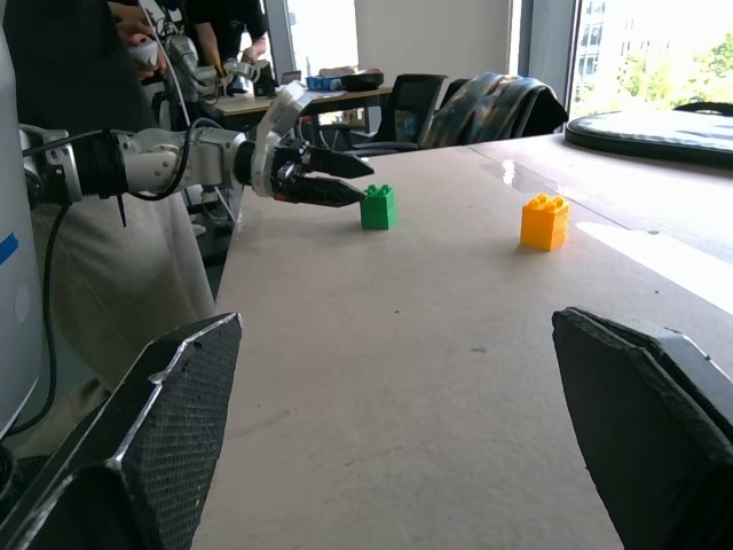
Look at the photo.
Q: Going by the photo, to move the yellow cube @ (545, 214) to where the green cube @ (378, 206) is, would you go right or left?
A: left
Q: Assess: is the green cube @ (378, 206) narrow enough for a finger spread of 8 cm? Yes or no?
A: Yes.
